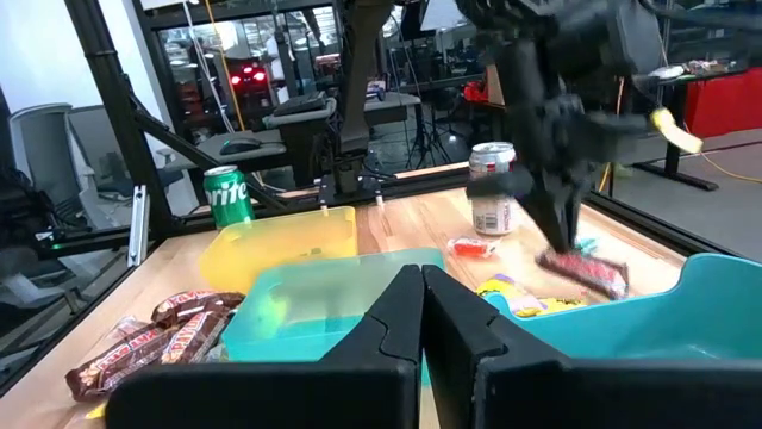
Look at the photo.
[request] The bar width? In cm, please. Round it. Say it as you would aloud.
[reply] Three centimetres.
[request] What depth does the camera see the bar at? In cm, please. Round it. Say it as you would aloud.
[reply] Thirty-eight centimetres.
